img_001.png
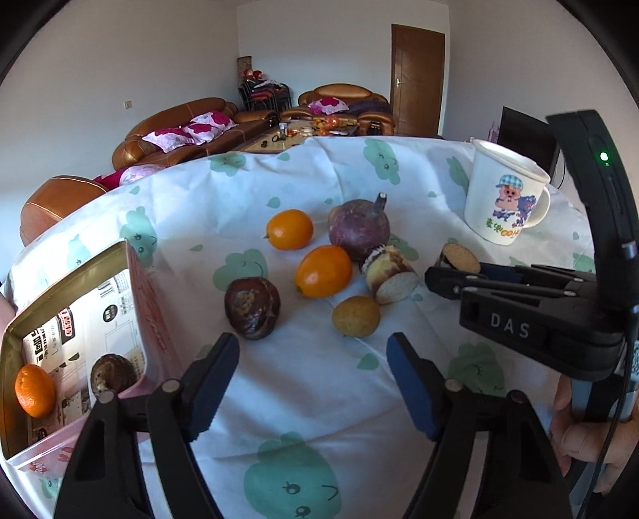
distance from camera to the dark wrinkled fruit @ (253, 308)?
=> Approx. 14.1cm
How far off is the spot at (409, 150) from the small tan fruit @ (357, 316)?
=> Approx. 24.2cm
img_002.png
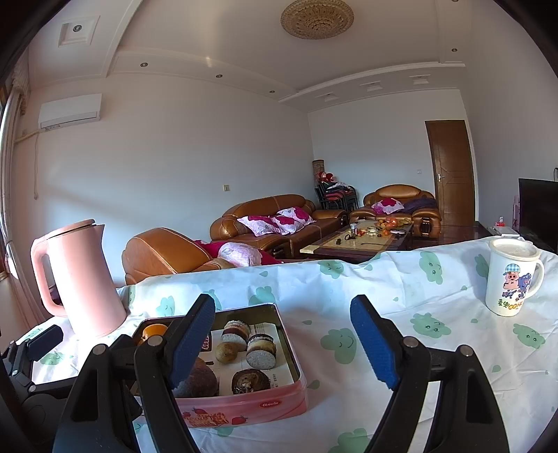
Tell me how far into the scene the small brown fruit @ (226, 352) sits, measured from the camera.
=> Approx. 22.3cm
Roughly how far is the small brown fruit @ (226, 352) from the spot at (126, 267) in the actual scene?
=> Approx. 188.1cm
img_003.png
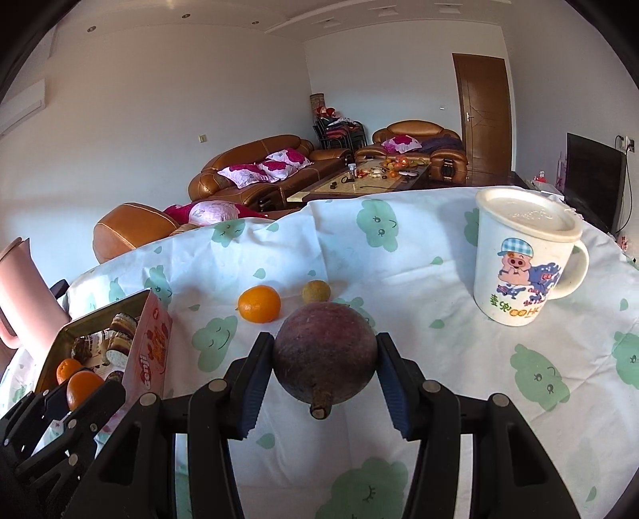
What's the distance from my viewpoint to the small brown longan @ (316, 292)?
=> Approx. 22.6cm
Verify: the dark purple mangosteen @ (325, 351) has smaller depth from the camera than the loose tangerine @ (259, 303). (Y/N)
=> Y
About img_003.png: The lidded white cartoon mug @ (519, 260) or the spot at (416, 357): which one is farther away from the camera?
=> The spot at (416, 357)
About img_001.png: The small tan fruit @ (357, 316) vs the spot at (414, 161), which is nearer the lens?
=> The small tan fruit @ (357, 316)
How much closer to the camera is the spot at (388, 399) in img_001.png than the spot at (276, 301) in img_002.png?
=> 20.0cm
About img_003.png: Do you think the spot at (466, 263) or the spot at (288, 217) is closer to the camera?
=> The spot at (466, 263)
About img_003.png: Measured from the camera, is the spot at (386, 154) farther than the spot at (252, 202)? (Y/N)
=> Y
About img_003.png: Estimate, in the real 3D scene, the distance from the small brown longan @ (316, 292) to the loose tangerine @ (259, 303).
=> Approx. 5.3cm
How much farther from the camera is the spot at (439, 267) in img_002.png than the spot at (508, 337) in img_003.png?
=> 13.0cm
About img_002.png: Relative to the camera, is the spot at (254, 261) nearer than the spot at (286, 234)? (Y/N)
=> Y
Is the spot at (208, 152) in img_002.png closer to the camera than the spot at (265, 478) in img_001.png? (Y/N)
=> N
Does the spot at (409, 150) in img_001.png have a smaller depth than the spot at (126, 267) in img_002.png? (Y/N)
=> Y
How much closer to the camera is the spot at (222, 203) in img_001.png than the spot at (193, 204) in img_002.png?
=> 230.0cm
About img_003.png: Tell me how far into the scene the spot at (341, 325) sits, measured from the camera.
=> Approx. 10.1cm
